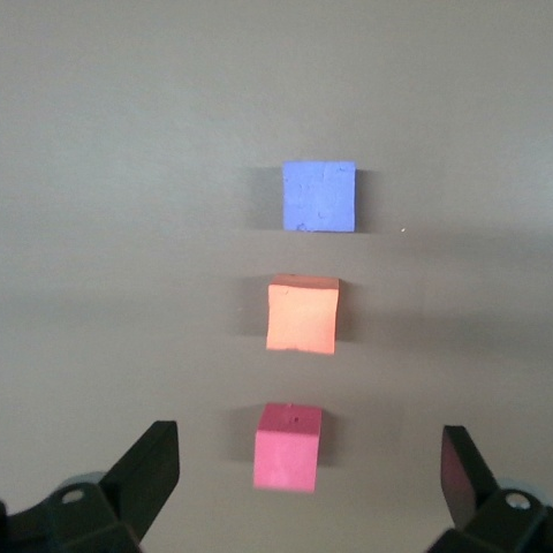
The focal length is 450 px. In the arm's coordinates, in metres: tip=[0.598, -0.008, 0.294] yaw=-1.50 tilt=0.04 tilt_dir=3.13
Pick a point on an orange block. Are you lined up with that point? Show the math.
Orange block: at (303, 302)
Going straight down, the gripper lands at: (328, 316)
Offset right in the image ≈ -0.021 m
Offset up in the image ≈ 0.013 m
Image right, in the arm's axes = (cos(yaw), sin(yaw)) = (cos(-1.50), sin(-1.50)) = (0.071, -0.997)
Image up, in the arm's axes = (-sin(yaw), cos(yaw)) = (0.997, 0.071)
Move = offset right * image right + offset up * image up = -0.021 * (0.071, -0.997) + 0.013 * (0.997, 0.071) = (0.011, 0.022) m
Target = tip + move = (0.598, -0.008) + (0.011, 0.022) = (0.609, 0.014) m
Distance to move = sqrt(0.011^2 + 0.022^2) = 0.025 m
Lined up (within 0.02 m)? 0.025 >= 0.02, so no
